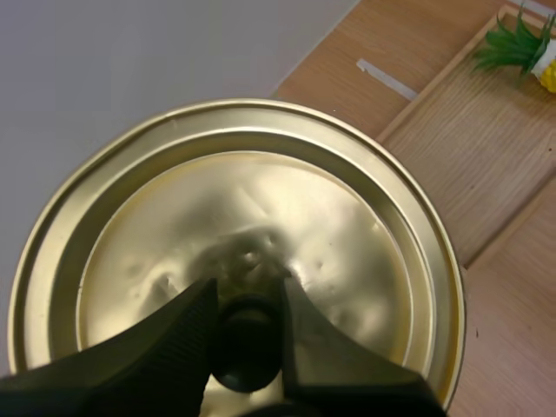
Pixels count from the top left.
Between the lid seen at (244,252) and the spot at pixel (474,174), the one that lies farther from the camera is the spot at pixel (474,174).
Relative to the camera, the spot at pixel (96,254) sits at a depth of 0.144 m.
The spot at pixel (187,133) lies at roughly 0.141 m from the camera.
From the viewpoint of this photo, the spot at pixel (223,175) is 0.148 m away.
The range from the camera to the spot at pixel (447,220) is 0.358 m.
From the lens, the spot at pixel (486,212) is about 0.350 m away.
The distance between the camera and the spot at pixel (219,137) comes out to 0.143 m.
The spot at pixel (486,212) and the spot at pixel (447,220) are 0.039 m apart.
